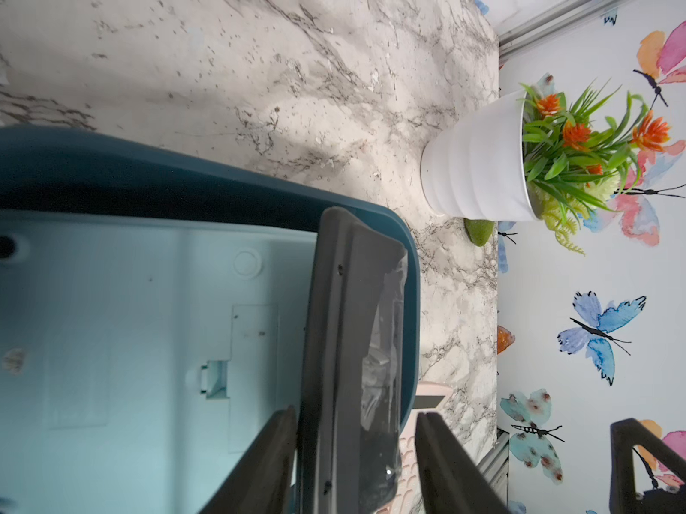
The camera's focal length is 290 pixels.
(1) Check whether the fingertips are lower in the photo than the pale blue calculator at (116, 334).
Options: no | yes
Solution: yes
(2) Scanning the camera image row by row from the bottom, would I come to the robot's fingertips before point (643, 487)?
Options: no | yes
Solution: no
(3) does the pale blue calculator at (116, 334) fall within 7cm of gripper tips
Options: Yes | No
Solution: No
